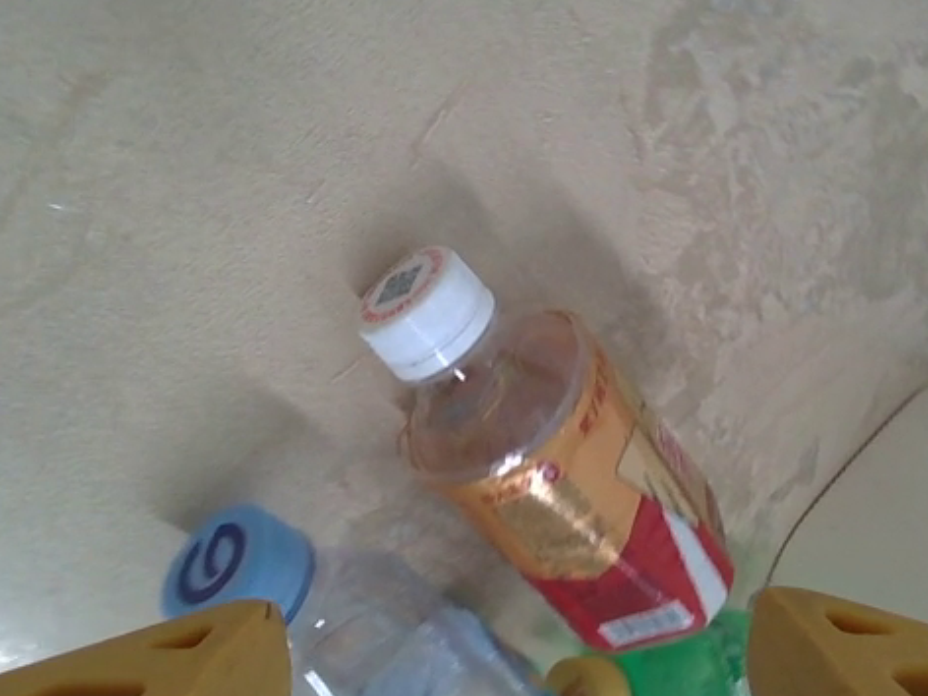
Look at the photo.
Looking down the gripper's axis, the fingertips are behind the white-capped bottle located at (553,468) by 8.1 cm.
The sideways correction needed to align the end effector with the white-capped bottle located at (553,468) is 1.0 cm to the right.
